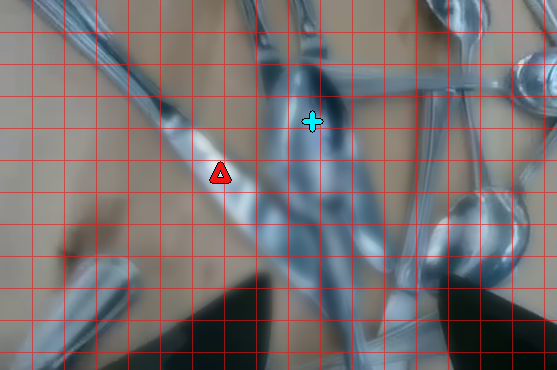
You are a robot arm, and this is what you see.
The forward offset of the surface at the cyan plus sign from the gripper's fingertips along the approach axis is 2.7 in.
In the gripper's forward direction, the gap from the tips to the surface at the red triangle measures 2.5 in.
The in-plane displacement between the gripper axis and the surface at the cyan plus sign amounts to 0.5 in left and 1.4 in up.
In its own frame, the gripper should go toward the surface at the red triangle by 2.0 in left and 0.6 in up.
